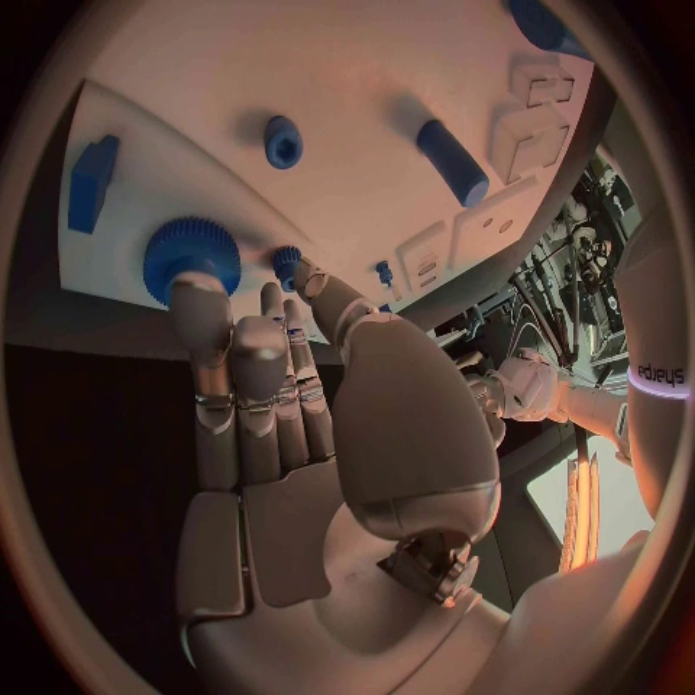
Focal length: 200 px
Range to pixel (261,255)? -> About 121 mm from the camera.
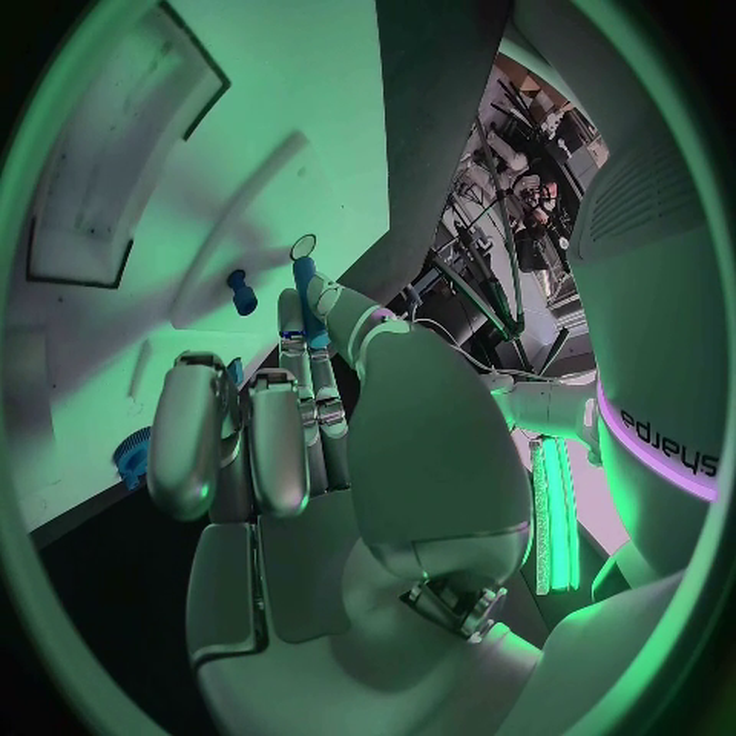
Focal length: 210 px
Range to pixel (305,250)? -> About 141 mm from the camera.
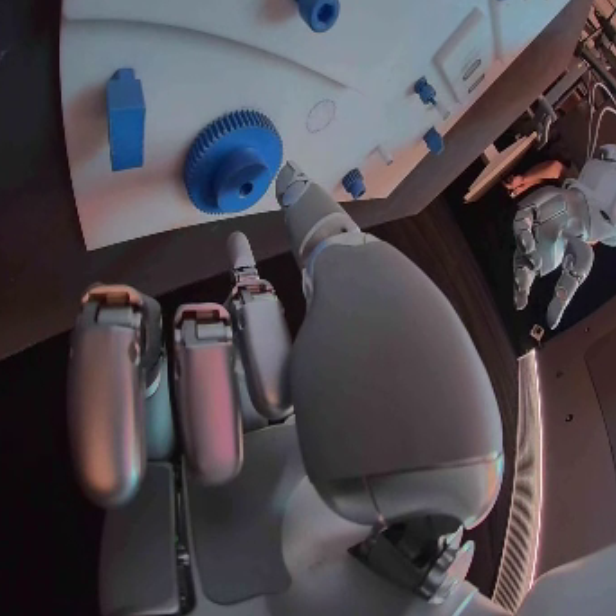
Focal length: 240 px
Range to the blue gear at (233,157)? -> About 109 mm from the camera.
